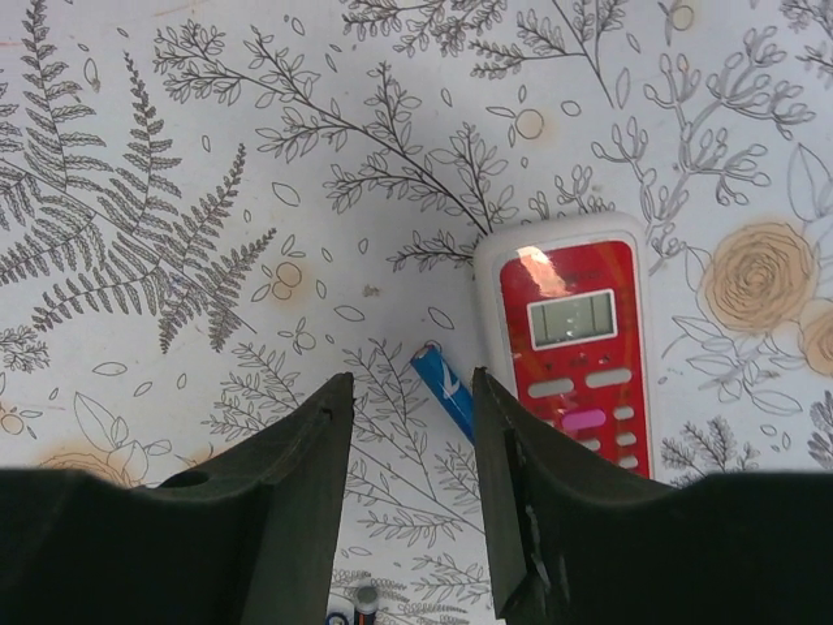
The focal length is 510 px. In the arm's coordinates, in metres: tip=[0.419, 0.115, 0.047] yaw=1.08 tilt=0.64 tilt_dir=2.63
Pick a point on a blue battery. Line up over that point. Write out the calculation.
Blue battery: at (430, 363)
Going straight down, the gripper lands at: (412, 354)
Gap right in the image ≈ 0.006 m
Gap up in the image ≈ -0.003 m
Image right, in the arm's axes = (cos(yaw), sin(yaw)) = (cos(1.08), sin(1.08)) = (0.471, 0.882)
Image up, in the arm's axes = (-sin(yaw), cos(yaw)) = (-0.882, 0.471)
Move = gap right × image right + gap up × image up = 0.006 × (0.471, 0.882) + (-0.003) × (-0.882, 0.471) = (0.005, 0.004) m
Target = tip + move = (0.419, 0.115) + (0.005, 0.004) = (0.424, 0.119) m
Distance to move = √(0.005² + 0.004²) = 0.006 m
Already lined up (within 0.02 m)? 0.006 < 0.02, so yes
